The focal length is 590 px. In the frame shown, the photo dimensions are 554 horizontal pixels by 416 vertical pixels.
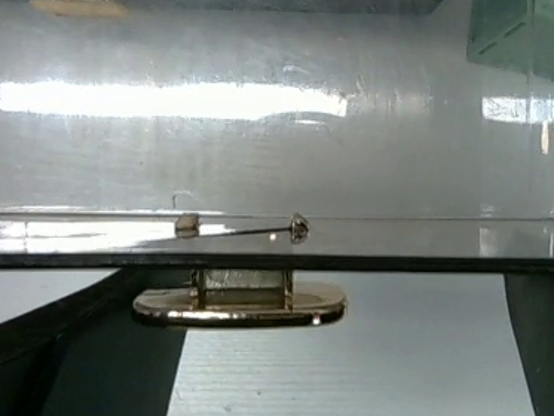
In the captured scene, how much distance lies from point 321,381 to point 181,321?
0.719ft

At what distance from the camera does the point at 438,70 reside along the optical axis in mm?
304

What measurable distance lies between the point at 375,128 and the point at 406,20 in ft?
0.20

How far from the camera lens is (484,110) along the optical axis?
11.99 inches

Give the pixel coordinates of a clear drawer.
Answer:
(324, 149)

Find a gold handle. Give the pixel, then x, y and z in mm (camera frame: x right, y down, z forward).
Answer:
(236, 302), at (-7, 17, 110)

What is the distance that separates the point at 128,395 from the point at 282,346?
20.4 cm

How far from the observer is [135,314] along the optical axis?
0.11m

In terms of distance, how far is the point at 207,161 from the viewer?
0.31 metres

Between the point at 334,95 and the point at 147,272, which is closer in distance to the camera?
the point at 147,272

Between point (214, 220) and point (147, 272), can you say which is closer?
point (147, 272)

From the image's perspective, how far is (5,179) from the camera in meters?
0.31

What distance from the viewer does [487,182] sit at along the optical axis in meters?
0.31

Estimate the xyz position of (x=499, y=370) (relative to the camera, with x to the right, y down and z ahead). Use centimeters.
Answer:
(12.1, 8.8, 31.0)

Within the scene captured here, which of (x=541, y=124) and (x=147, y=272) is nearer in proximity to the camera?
(x=147, y=272)

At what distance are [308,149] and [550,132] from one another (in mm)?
133

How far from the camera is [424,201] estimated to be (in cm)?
30.7

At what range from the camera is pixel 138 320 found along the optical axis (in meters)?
0.11

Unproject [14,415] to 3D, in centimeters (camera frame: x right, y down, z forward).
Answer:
(-3.3, 2.6, 7.8)
